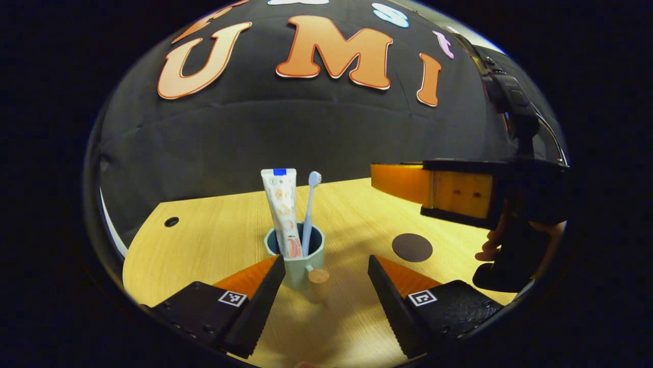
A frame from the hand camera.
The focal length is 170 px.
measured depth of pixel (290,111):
16 in.
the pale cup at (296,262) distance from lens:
7 in.
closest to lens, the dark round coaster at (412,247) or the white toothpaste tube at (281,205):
The white toothpaste tube.
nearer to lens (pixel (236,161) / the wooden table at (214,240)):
The wooden table at (214,240).
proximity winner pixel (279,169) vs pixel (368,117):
Pixel (279,169).
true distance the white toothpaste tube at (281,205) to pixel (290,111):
13 in.
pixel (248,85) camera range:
13 in.
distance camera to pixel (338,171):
23 in.
